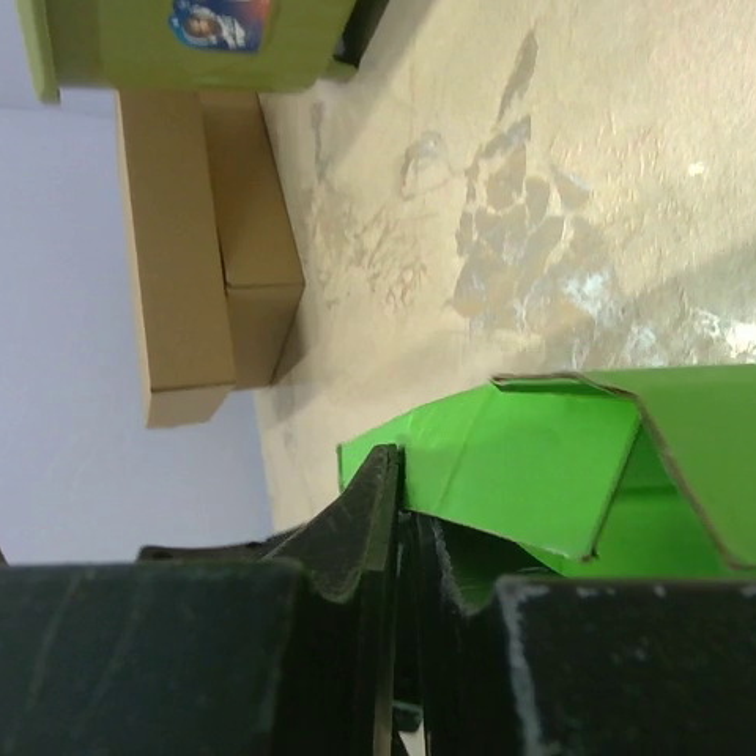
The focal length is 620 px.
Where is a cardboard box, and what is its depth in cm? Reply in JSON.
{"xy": [216, 271], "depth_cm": 46.9}
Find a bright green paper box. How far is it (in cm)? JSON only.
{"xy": [748, 471], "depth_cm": 7.9}
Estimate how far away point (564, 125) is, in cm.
21.1
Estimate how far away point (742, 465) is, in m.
0.079
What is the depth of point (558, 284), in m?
0.222
